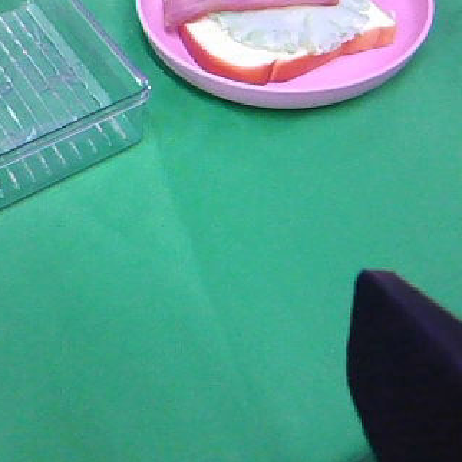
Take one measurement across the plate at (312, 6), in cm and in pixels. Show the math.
Physical size ≈ 20.7 cm
Opposite edges: (137, 6), (434, 6)
Size in the image = 434 − 137 = 297 px
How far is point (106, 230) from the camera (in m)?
0.42
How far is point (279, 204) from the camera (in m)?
0.43
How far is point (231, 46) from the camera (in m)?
0.49
